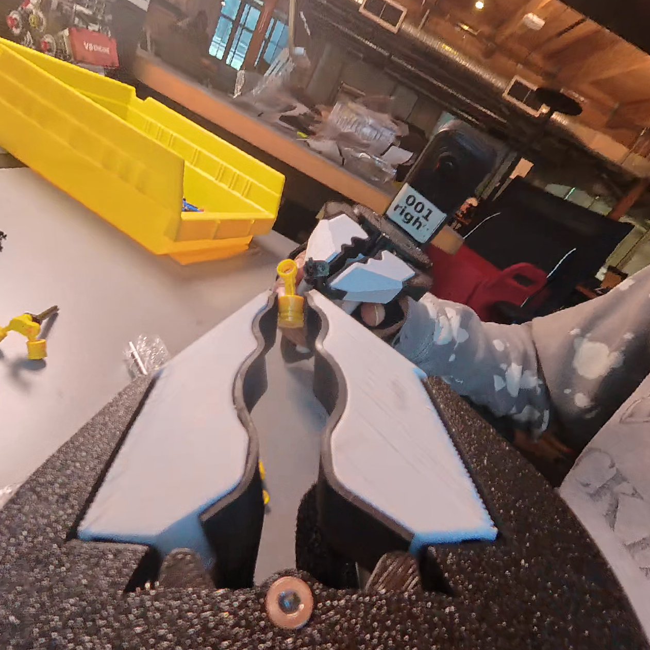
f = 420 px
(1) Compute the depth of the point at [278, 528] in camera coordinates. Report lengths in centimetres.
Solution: 21.8cm
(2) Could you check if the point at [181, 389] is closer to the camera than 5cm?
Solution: no
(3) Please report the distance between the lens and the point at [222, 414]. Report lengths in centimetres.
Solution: 8.4cm
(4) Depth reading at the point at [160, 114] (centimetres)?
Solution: 59.1cm
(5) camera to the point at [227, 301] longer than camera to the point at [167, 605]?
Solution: yes
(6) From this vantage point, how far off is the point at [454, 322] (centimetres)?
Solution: 39.8cm
